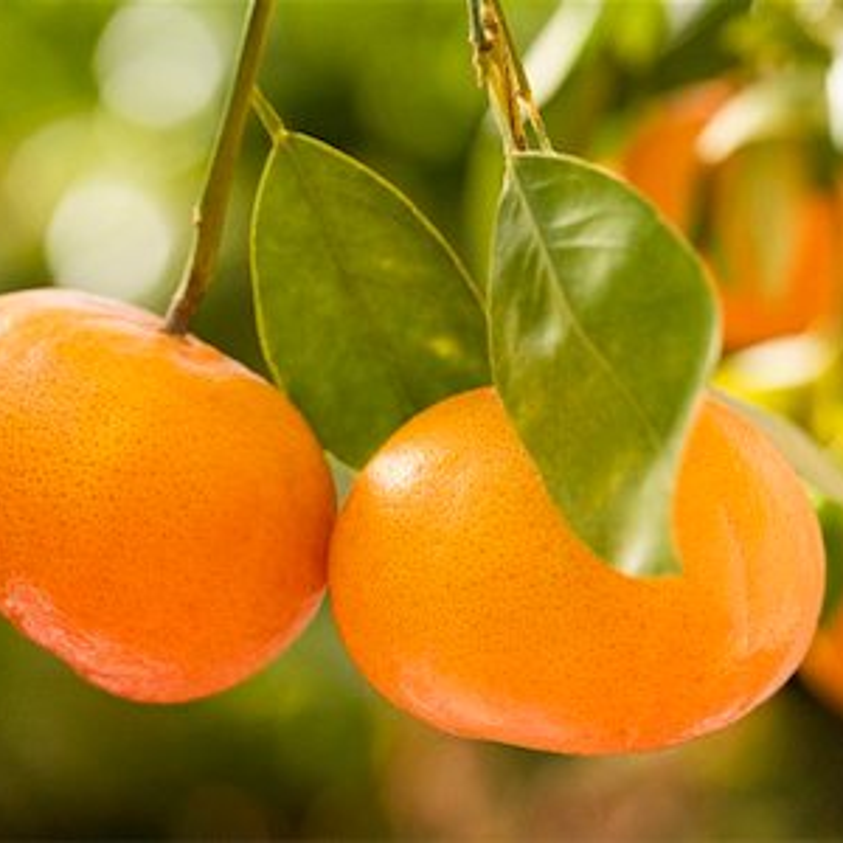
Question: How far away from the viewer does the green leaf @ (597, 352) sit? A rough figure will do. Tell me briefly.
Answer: From the viewpoint of this photo, the green leaf @ (597, 352) is 15 in away.

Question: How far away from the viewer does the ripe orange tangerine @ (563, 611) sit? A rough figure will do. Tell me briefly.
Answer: From the viewpoint of this photo, the ripe orange tangerine @ (563, 611) is 15 in away.

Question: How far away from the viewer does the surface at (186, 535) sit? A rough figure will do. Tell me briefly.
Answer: From the viewpoint of this photo, the surface at (186, 535) is 17 in away.

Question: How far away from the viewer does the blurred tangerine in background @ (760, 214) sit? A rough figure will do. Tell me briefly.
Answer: From the viewpoint of this photo, the blurred tangerine in background @ (760, 214) is 24 in away.

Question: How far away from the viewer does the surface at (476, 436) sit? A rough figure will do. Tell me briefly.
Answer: From the viewpoint of this photo, the surface at (476, 436) is 16 in away.

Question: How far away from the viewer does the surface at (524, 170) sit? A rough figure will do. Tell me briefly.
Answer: From the viewpoint of this photo, the surface at (524, 170) is 16 in away.

